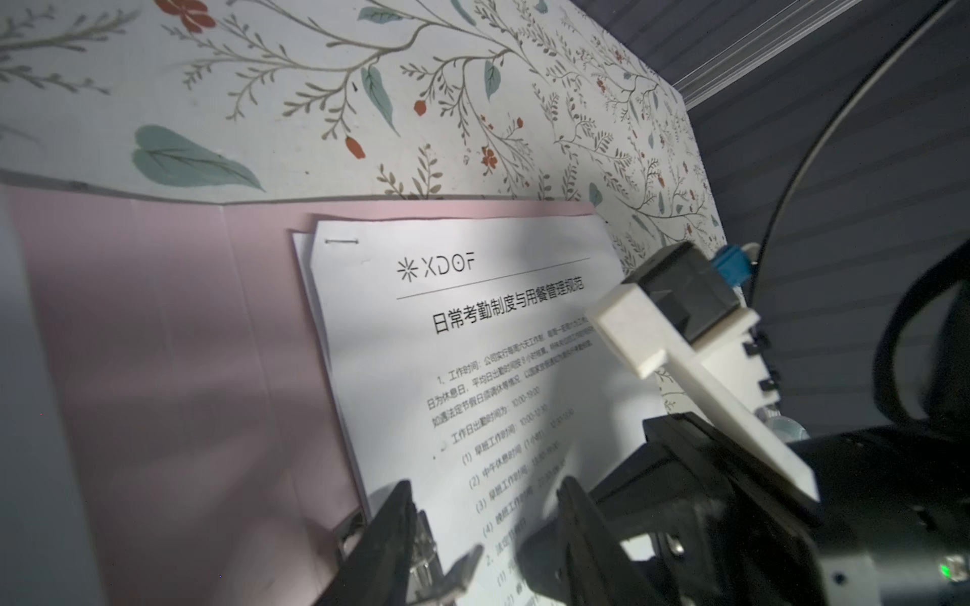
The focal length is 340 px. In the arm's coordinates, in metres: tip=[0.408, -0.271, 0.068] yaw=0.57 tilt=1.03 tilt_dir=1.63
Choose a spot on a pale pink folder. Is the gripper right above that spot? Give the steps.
Pale pink folder: pixel (177, 322)
Going straight down, the gripper lands at: (406, 487)
Gap right in the picture ≈ -0.076 m
Gap up in the picture ≈ 0.044 m
Picture right, in the arm's axes = (cos(yaw), sin(yaw)) = (cos(0.57), sin(0.57)) = (0.842, 0.540)
Picture up, in the arm's axes = (-sin(yaw), cos(yaw)) = (-0.540, 0.842)
Move = gap right × picture right + gap up × picture up = -0.076 × (0.842, 0.540) + 0.044 × (-0.540, 0.842) = (-0.088, -0.004) m
Goal = tip + move = (0.408, -0.271) + (-0.088, -0.004) = (0.320, -0.275) m
Distance to move = √((-0.088)² + (-0.004)²) = 0.088 m
Lined up (within 0.02 m)? 0.088 ≥ 0.02, so no
